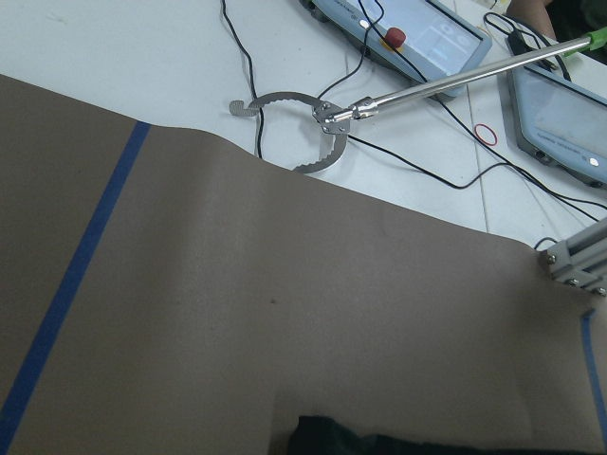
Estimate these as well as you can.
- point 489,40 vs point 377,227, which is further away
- That would be point 489,40.
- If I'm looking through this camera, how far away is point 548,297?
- Close to 385mm.
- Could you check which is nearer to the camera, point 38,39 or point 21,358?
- Looks like point 21,358.
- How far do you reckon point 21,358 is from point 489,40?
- Close to 805mm.
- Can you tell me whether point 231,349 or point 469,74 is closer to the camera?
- Point 231,349 is closer to the camera.
